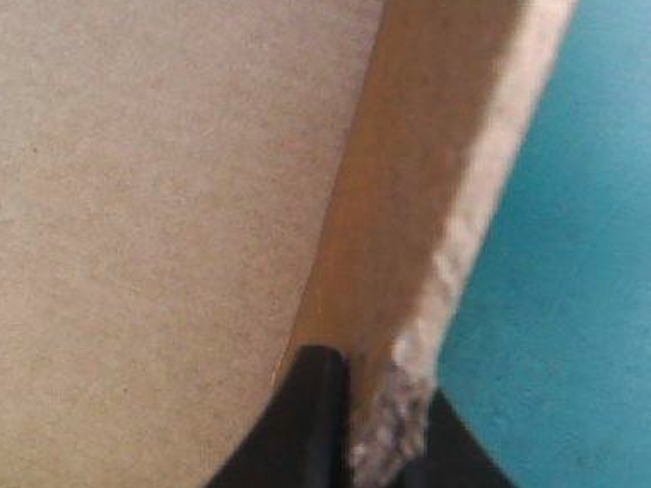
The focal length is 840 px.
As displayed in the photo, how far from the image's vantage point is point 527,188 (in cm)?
17.8

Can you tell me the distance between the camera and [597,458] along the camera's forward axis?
190 millimetres

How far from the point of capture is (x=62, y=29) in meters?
0.19

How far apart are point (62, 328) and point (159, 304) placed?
0.084ft

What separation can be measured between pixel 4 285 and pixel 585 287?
5.27 inches

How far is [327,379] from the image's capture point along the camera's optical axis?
106mm

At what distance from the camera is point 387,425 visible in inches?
3.77

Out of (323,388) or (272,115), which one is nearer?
(323,388)

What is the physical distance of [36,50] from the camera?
7.42 inches

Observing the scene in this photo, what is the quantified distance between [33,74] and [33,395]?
77 millimetres

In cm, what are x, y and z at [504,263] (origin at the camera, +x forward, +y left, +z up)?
(18.4, -3.9, -0.4)

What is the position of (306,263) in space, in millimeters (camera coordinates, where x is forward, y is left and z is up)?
(187, 4, -4)

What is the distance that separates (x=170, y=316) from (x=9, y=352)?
4.3cm

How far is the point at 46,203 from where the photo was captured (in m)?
0.20

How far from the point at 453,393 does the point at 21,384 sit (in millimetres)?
104

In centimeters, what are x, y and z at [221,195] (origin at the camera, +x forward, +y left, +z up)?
(18.8, 2.3, 1.1)

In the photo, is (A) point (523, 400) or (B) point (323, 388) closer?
(B) point (323, 388)

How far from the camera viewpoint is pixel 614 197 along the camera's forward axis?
0.17 m

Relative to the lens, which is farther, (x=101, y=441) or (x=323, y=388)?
(x=101, y=441)

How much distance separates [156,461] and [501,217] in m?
0.10

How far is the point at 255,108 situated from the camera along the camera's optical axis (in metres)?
0.18
